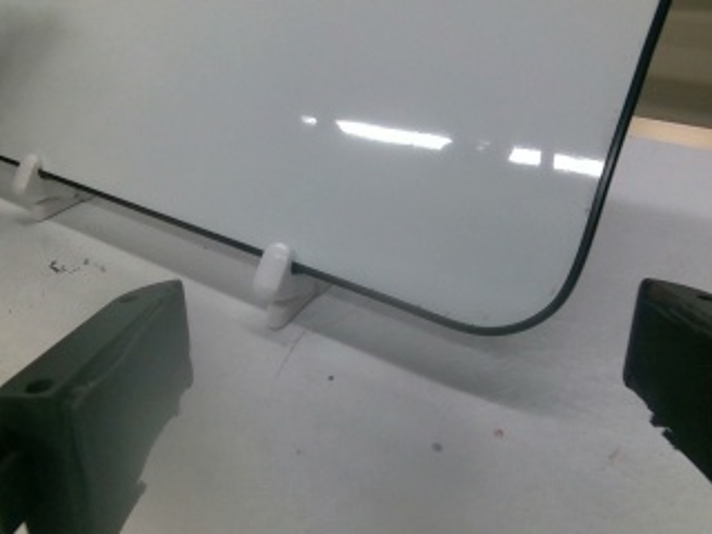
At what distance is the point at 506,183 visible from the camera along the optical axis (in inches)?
6.39

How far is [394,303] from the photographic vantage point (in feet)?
0.571

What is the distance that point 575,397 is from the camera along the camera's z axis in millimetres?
171

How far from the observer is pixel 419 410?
0.553ft

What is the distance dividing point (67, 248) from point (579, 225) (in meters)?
0.239

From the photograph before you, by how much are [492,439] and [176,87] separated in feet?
0.658

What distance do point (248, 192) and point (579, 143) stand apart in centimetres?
12.7

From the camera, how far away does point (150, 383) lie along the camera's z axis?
0.261 feet

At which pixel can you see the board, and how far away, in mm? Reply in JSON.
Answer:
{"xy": [294, 123], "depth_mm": 196}

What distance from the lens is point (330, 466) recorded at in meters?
0.154

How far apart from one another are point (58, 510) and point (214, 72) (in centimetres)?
19.6

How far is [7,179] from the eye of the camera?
1.020 feet

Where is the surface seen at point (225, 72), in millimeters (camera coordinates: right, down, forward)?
(-57, -86, 213)

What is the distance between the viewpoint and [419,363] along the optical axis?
185 mm

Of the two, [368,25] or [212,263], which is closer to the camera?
[368,25]

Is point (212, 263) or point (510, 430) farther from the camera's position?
point (212, 263)

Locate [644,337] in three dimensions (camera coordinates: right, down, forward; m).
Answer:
(0.054, 0.013, 0.089)
